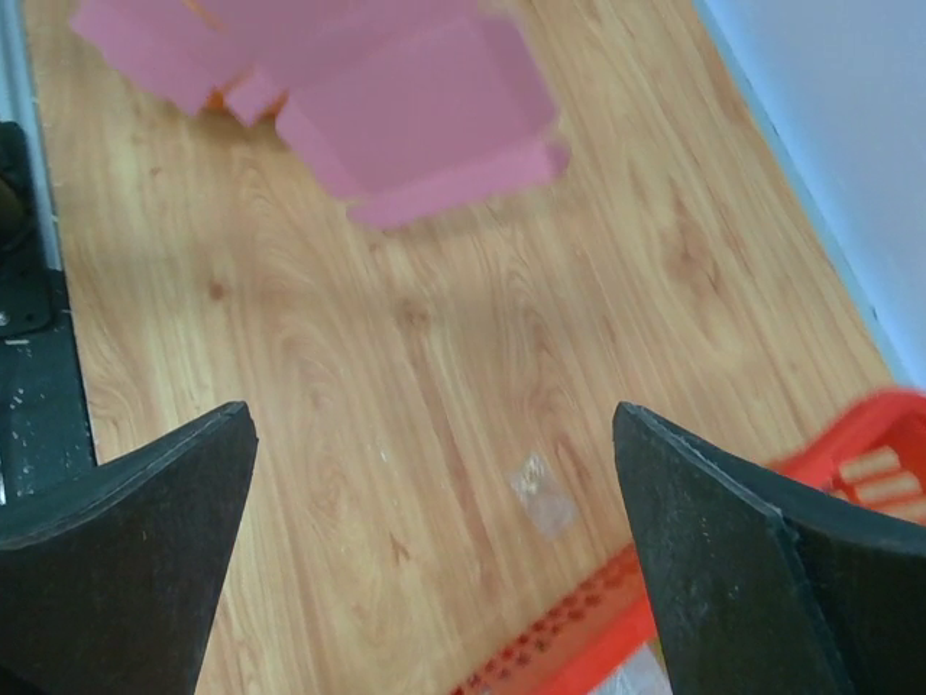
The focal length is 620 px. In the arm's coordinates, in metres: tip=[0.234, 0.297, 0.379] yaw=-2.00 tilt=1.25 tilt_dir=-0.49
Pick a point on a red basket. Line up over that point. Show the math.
Red basket: at (896, 459)
Where the gripper would land: (349, 531)
Gap right in the picture ≈ 0.291 m
Gap up in the picture ≈ 0.025 m
Picture right, in the arm's axes = (cos(yaw), sin(yaw)) = (cos(-2.00), sin(-2.00)) = (-0.416, -0.909)
Picture up, in the arm's axes = (-sin(yaw), cos(yaw)) = (0.909, -0.416)
Move = gap right × picture right + gap up × picture up = 0.291 × (-0.416, -0.909) + 0.025 × (0.909, -0.416) = (-0.098, -0.275) m
Target = tip + move = (0.234, 0.297) + (-0.098, -0.275) = (0.136, 0.022) m
Length of the move = √((-0.098)² + (-0.275)²) = 0.292 m
Lined up to begin with (within 0.02 m)? 0.292 ≥ 0.02, so no
